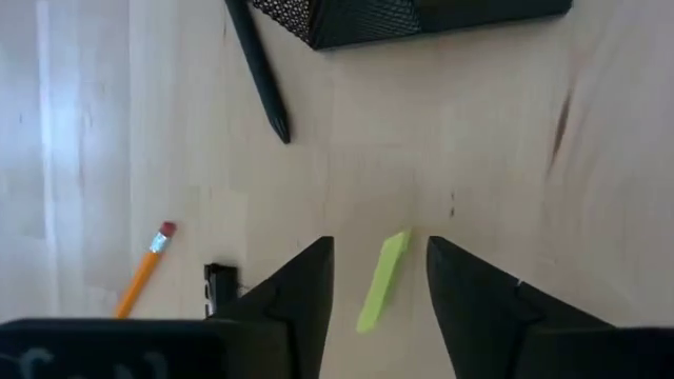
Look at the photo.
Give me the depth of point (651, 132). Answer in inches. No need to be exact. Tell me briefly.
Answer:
Roughly 5 inches from the viewpoint.
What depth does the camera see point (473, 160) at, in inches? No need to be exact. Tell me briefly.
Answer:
It's roughly 6 inches from the lens.
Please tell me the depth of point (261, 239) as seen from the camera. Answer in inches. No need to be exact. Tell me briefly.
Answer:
7 inches or so.
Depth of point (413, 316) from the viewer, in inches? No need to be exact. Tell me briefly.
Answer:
About 6 inches from the camera.
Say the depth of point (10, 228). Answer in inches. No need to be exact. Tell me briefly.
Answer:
It's roughly 11 inches from the lens.
